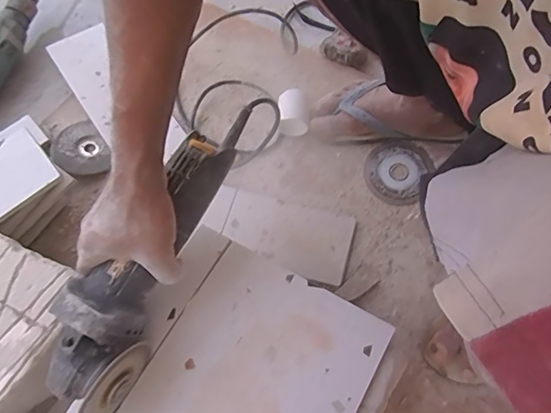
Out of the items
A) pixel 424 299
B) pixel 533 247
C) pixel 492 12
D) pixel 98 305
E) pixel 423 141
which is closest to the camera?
pixel 533 247

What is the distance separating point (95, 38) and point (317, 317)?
624 millimetres

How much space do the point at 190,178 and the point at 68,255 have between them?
291 mm

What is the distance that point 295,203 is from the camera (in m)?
0.634

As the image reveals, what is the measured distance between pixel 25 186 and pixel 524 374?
597 millimetres

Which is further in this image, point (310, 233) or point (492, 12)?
point (310, 233)

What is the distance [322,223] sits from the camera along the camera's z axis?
2.030ft

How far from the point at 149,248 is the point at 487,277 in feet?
1.022

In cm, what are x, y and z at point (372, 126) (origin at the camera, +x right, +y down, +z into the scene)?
(14.5, -11.7, 65.3)

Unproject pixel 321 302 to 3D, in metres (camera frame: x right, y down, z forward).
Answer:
(0.050, 0.101, 0.470)

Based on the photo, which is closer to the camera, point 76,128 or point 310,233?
point 310,233

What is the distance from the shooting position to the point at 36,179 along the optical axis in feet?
1.977

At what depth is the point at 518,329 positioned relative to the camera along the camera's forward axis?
15.5 centimetres

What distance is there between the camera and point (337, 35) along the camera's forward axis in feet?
2.339

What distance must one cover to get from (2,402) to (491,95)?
0.522 m

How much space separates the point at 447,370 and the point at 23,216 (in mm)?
560

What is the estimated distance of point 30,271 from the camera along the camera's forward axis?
53.9 centimetres

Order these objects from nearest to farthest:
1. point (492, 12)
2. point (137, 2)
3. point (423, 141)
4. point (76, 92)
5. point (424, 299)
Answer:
point (492, 12) → point (137, 2) → point (424, 299) → point (423, 141) → point (76, 92)

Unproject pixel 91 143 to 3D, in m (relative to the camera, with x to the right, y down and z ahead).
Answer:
(-0.266, -0.093, 0.711)

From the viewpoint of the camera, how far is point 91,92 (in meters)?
0.745

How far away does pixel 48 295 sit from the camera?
0.523 metres

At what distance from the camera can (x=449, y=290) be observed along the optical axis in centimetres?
17.3

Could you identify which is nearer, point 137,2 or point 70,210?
point 137,2
